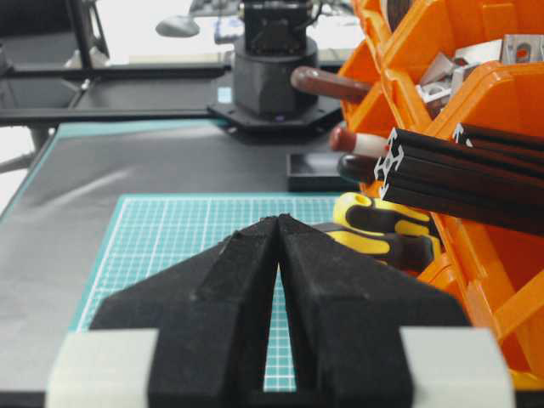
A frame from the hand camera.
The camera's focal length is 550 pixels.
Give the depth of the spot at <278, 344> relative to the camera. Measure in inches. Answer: I'd estimate 17.1 in.
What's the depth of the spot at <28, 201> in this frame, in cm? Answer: It's roughly 60.2 cm from the lens.
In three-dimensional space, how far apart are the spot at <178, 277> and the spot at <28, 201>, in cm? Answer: About 56.5 cm.
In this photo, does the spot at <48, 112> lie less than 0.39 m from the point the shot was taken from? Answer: no
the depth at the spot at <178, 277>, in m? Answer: 0.094 m.
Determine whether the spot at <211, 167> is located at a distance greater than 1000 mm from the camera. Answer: no
